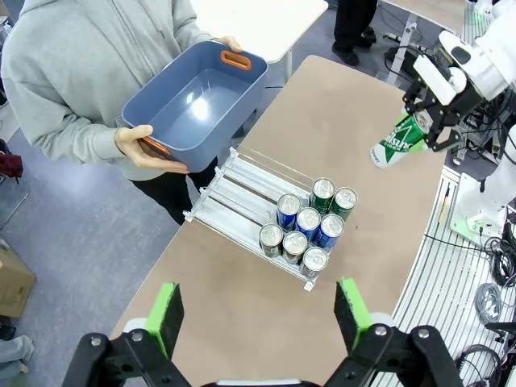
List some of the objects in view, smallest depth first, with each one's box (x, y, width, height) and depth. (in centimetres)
1. blue soda can: [316, 214, 28, 38], 59.3 cm
2. blue soda can: [296, 207, 25, 35], 60.3 cm
3. blue soda can: [277, 194, 24, 37], 62.2 cm
4. white can rack: [185, 146, 132, 145], 78.4 cm

